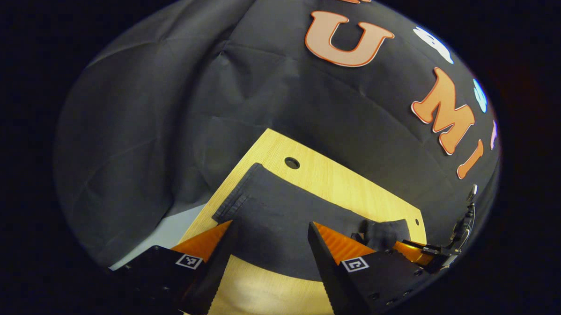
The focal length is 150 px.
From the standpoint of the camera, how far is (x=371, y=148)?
21.85 inches

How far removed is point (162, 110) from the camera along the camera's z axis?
39.7 centimetres

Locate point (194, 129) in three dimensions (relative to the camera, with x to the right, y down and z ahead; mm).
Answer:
(-399, -154, 604)

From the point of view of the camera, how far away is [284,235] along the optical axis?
0.277 metres

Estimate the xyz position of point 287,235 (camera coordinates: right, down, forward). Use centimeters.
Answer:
(1.7, 18.8, 28.0)

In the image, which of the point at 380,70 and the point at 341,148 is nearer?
the point at 380,70

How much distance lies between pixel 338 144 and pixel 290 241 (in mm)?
485

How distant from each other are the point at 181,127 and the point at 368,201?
2.856ft

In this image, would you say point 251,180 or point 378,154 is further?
point 378,154

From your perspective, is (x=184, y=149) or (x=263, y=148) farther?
(x=184, y=149)

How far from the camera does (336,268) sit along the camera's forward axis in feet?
0.217

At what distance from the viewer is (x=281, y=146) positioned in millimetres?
563

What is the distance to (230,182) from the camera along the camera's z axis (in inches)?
13.41

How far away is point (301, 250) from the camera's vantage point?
0.844 feet

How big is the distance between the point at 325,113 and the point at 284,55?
30.3 centimetres

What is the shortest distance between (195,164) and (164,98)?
1.456 ft

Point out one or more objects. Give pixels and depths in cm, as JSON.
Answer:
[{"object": "table", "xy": [340, 182], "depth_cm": 53.2}, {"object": "jeans", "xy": [280, 211], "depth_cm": 32.8}]

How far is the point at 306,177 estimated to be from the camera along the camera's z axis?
477 mm
